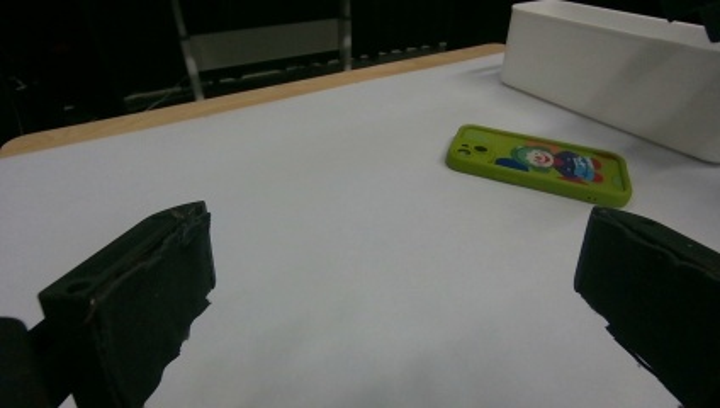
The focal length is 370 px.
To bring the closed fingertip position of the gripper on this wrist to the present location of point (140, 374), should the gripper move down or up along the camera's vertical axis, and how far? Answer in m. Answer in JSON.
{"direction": "down", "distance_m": 0.024}

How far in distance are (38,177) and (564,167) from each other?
45.2cm

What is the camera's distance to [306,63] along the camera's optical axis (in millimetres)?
2248

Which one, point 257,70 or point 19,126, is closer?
point 19,126

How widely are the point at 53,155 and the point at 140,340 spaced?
37.3 cm

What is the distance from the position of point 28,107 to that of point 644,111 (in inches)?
69.35

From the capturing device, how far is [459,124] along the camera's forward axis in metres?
0.402

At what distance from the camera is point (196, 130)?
1.260 feet

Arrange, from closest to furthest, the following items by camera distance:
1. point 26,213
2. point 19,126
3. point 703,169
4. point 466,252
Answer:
point 466,252, point 26,213, point 703,169, point 19,126

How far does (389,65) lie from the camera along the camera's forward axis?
0.610m

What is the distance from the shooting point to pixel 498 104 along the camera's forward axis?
0.448 m

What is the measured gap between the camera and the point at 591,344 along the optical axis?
19.7 centimetres

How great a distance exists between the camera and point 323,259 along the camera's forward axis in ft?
0.796

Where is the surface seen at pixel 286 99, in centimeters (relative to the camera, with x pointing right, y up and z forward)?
(-8.8, 12.8, 44.9)

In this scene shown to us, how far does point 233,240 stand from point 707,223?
0.354 m

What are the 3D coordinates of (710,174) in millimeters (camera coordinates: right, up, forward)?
(321, 27, 333)

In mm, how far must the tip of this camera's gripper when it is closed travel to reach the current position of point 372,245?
142

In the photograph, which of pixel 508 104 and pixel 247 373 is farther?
pixel 508 104

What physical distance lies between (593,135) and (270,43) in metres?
1.631

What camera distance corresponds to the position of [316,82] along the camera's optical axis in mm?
544

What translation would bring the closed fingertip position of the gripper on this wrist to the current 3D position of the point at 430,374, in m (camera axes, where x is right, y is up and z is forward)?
(0.025, -0.078, 0.070)

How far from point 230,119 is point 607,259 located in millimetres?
391

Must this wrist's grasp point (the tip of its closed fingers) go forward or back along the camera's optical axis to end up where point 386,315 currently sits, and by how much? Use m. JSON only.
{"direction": "forward", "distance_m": 0.097}

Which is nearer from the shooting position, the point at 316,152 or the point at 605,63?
the point at 316,152

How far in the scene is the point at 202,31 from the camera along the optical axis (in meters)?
1.630

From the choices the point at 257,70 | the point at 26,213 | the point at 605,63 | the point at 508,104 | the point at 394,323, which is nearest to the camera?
the point at 394,323

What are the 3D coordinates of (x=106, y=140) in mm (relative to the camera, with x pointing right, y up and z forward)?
(-251, 63, 363)
